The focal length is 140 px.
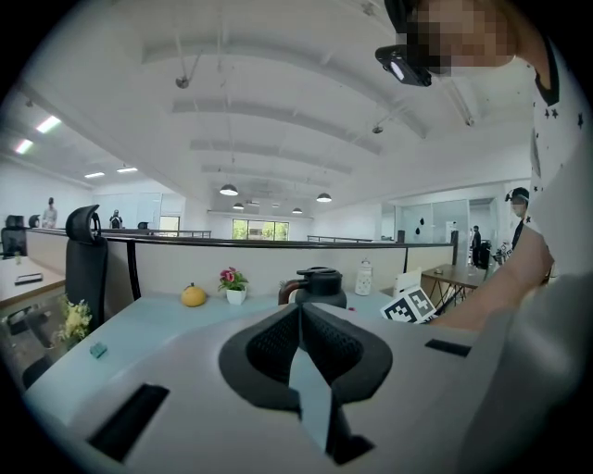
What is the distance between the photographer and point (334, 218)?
20.253 feet

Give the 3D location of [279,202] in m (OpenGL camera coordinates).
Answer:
(-0.839, 1.558, -6.480)

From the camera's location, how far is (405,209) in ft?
14.418

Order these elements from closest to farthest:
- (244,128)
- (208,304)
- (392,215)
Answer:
1. (208,304)
2. (244,128)
3. (392,215)

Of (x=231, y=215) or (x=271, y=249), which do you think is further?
(x=231, y=215)

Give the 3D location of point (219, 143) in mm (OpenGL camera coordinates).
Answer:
(-2257, 2676, -3312)

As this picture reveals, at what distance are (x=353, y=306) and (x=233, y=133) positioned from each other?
4318 mm

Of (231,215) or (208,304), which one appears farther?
(231,215)

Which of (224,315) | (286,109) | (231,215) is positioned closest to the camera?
(224,315)

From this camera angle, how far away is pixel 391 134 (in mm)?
2588

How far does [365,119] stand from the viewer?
238.9 centimetres

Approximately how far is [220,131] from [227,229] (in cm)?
422.3

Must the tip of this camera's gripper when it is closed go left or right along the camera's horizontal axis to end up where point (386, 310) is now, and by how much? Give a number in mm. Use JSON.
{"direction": "right", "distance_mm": 163}

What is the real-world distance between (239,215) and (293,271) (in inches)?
238.23

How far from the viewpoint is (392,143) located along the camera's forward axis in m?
2.929

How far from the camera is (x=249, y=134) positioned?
312.8 centimetres

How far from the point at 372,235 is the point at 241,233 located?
5307mm

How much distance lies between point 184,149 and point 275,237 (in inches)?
189.92

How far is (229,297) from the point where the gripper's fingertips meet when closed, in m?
0.525

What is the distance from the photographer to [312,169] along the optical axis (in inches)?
187.33

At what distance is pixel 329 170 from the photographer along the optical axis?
475.2cm

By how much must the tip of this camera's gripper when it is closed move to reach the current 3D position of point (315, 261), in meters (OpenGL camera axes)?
(0.086, -0.083, -0.596)

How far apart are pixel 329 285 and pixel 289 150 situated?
14.801 ft

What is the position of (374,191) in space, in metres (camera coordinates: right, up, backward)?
(2.433, 1.380, -3.948)

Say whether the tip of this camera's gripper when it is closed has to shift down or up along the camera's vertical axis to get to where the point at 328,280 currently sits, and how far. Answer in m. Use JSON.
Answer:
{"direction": "down", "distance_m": 0.052}

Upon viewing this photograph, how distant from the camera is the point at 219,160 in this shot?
3.963 metres

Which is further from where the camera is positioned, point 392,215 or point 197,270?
point 392,215
